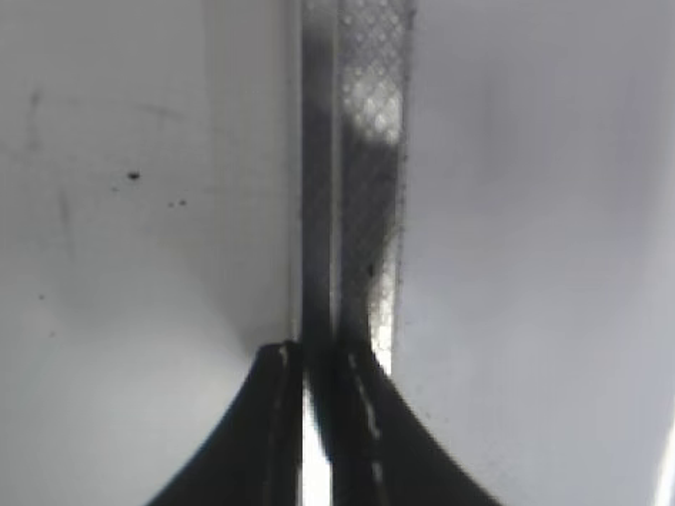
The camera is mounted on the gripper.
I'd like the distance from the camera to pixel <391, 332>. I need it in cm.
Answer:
12.0 cm.
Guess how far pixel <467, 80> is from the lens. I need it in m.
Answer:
0.105 m.
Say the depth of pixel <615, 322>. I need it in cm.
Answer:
12.4 cm.
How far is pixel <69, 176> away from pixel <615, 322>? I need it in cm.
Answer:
9.3 cm.
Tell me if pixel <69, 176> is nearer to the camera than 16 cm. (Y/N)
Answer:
Y.
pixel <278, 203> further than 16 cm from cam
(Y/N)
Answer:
N.
